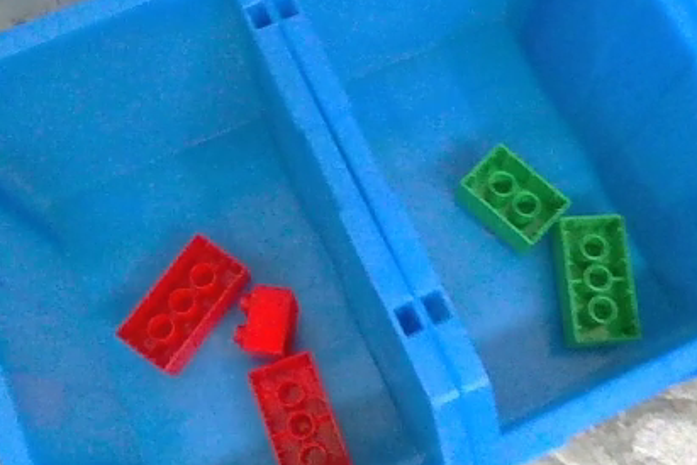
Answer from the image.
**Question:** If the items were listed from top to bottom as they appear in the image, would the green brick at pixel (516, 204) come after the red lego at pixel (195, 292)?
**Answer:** no

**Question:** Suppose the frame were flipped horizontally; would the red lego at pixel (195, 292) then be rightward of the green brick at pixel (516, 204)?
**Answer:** yes

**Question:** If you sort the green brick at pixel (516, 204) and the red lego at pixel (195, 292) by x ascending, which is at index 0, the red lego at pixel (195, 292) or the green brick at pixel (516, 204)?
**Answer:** the red lego

